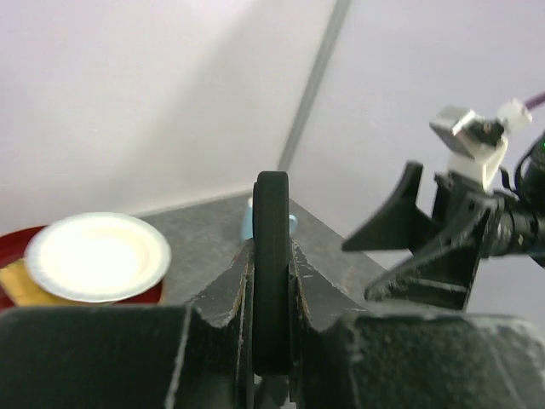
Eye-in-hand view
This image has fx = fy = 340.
Please report the distance between the lens and the spot at (483, 98). Give it in metres. Format: JSON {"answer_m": 0.708}
Please report the distance between the lens and the spot at (107, 303). Give it in metres. Format: JSON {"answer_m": 0.480}
Please report the distance between the lens and the spot at (510, 65). Give it in metres. Format: JSON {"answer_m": 0.667}
Please report the distance between the lens and the spot at (55, 147). Give it in metres. Format: JSON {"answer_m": 0.573}
Please report the distance between the lens and the spot at (391, 295). Give it in metres. Format: JSON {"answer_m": 0.283}
Please report the distance between the lens and the spot at (124, 95). Give it in metres. Format: JSON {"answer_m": 0.610}
How distant is the spot at (510, 65) from the spot at (124, 95) (metres)? Format: JSON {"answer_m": 0.758}
Roughly how far is the spot at (500, 216) from the spot at (55, 147) in the actual scene (metres)? Format: JSON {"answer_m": 0.649}
